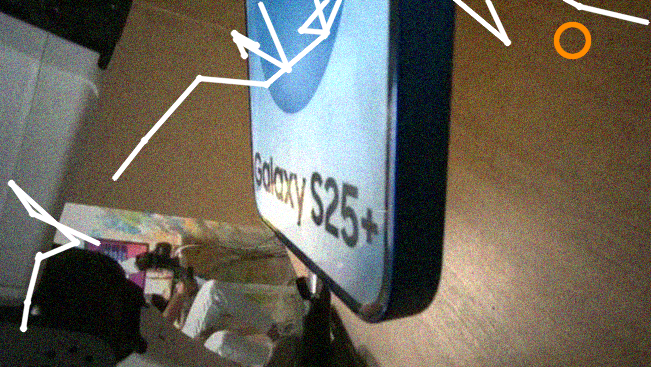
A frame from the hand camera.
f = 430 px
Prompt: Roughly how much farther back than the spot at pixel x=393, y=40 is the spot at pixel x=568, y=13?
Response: 12.4in

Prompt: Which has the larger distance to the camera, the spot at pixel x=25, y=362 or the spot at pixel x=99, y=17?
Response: The spot at pixel x=25, y=362

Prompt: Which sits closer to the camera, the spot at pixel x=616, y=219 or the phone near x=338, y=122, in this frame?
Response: The phone near x=338, y=122

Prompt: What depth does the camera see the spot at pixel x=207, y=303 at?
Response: 78.2in

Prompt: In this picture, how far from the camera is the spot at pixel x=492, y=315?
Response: 15.3in

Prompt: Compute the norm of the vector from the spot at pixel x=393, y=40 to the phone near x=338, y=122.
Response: 0.7in

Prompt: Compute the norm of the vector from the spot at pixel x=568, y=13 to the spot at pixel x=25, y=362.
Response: 19.6in

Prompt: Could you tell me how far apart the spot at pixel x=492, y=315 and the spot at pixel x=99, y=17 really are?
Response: 15.0in

